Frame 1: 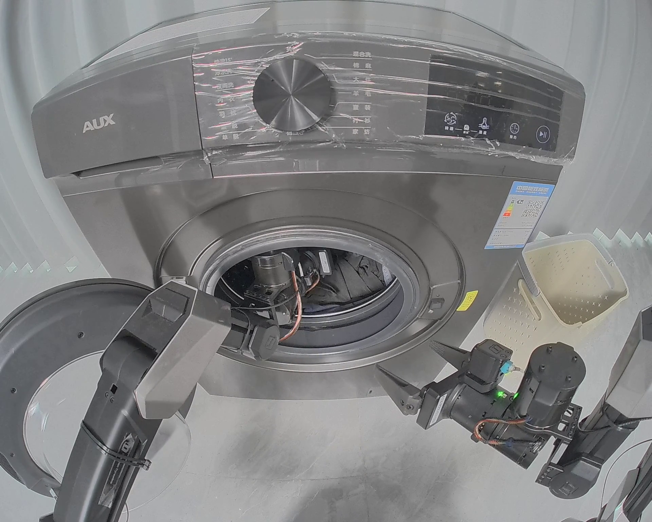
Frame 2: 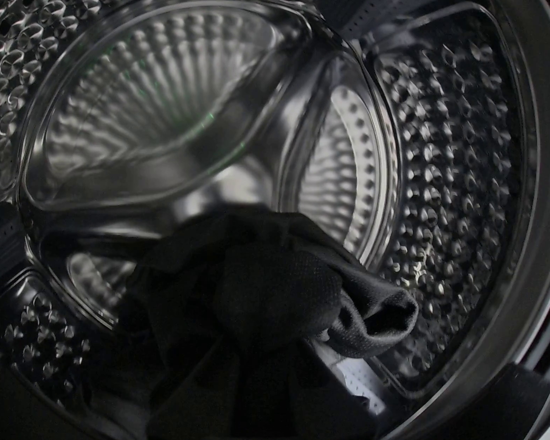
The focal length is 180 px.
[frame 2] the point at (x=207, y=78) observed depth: 131 mm
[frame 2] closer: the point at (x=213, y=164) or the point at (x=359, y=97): the point at (x=213, y=164)
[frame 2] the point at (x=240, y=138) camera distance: 146 mm
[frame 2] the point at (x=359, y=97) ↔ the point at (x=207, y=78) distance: 183 mm
